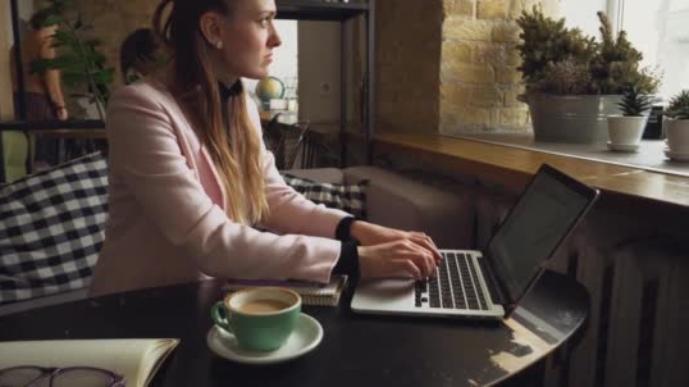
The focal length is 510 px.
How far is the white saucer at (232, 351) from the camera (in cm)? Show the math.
Edge pixels: (209, 349), (324, 332)
Physical size ≈ 14.3 cm
Apparent size = √((324 - 209)² + (349 - 332)²) = 116 px
Distance from the camera = focal length × physical size / apparent size = 510 × 14.3 / 116 = 62.9 cm
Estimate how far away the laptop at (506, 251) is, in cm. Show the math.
Edge pixels: (363, 314), (575, 179)
Physical size ≈ 39.6 cm
Apparent size = √((575 - 363)² + (314 - 179)²) = 251 px
Distance from the camera = focal length × physical size / apparent size = 510 × 39.6 / 251 = 80.5 cm
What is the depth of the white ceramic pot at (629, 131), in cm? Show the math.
Edge pixels: (606, 125), (646, 125)
Physical size ≈ 11.1 cm
Apparent size = 646 - 606 = 40 px
Distance from the camera = focal length × physical size / apparent size = 510 × 11.1 / 40 = 141.5 cm
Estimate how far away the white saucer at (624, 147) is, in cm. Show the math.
Edge pixels: (606, 145), (638, 148)
Physical size ≈ 9.1 cm
Apparent size = √((638 - 606)² + (148 - 145)²) = 32 px
Distance from the camera = focal length × physical size / apparent size = 510 × 9.1 / 32 = 145.0 cm
